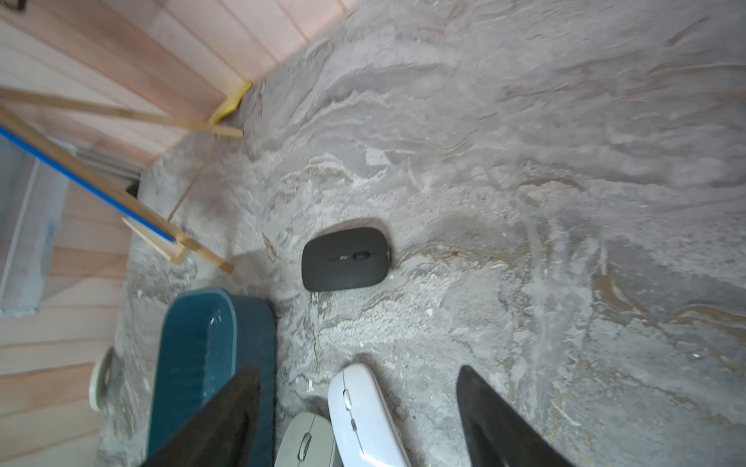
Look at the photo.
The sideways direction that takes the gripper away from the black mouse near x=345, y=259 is right.
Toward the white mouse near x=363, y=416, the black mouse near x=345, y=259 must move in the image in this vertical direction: down.
